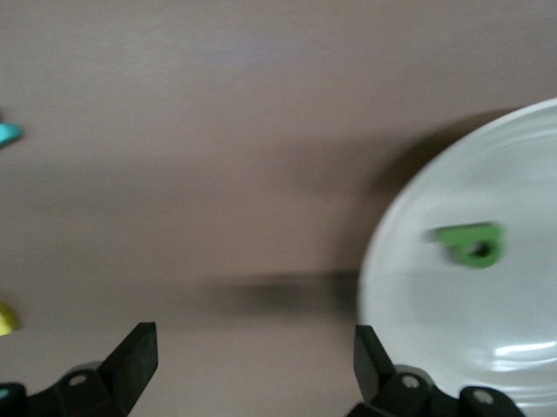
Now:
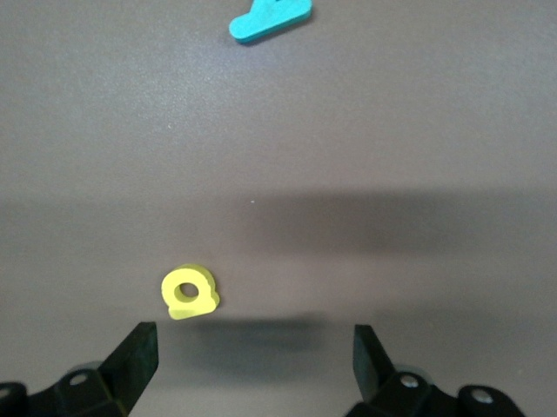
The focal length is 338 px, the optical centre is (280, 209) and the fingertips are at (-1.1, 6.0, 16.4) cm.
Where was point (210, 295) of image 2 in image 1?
[4, 323]
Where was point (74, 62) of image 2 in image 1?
out of view
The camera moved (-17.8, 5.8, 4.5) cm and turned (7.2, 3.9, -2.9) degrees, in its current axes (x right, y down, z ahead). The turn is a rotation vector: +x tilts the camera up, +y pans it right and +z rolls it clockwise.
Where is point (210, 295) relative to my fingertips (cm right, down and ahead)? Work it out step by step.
In image 1: (4, 323)
Lens distortion: small
Without the rotation = (4, 323) rotated by (-7.2, -3.9, 2.9) degrees = (-60, 365)
Parallax in x = -60 − 210 = -270 px
Pixels from centre = -60 − 280 = -340 px
Depth = (focal length × move right − pixels from centre × move ahead) / parallax = (338 × (-17.8) − (-340) × 4.5) / (-270) = (-6016.4 − (-1530)) / (-270) = -4486.4 / (-270) = 16.6 cm
Right of the camera = (x − centre x) × depth / focal length = (210 − 280) × 16.6 / 338 = -3.4 cm
Down from the camera = (y − centre y) × depth / focal length = (295 − 209) × 16.6 / 338 = 4.2 cm
Offset = (right, down, depth) − fingertips = (-3.4, 4.2, 16.6) − (-1.1, 6.0, 16.4) = (-2.3, -1.8, 0.2) cm
Would closing now pinch that exact spot? maybe
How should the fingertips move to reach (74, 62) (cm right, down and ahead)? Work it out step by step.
In image 1: out of view, so can't triangulate
Estimated depth ≈ 15.3 cm
Right of the camera ≈ -9.5 cm
Down from the camera ≈ -6.8 cm
Offset = (right, down, depth) − fingertips = (-9.5, -6.8, 15.3) − (-1.1, 6.0, 16.4) = (-8.4, -12.8, -1.1) cm
Would closing now pinch that exact spot? no
